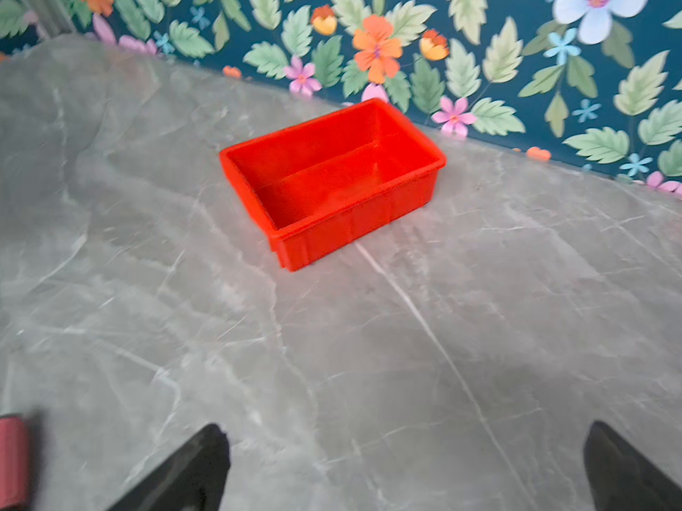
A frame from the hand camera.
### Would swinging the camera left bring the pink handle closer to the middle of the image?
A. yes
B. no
A

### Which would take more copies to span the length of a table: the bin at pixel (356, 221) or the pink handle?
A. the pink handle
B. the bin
A

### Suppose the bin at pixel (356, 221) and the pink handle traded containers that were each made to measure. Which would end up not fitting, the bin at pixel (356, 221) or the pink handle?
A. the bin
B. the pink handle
A

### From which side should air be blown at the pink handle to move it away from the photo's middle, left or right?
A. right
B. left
A

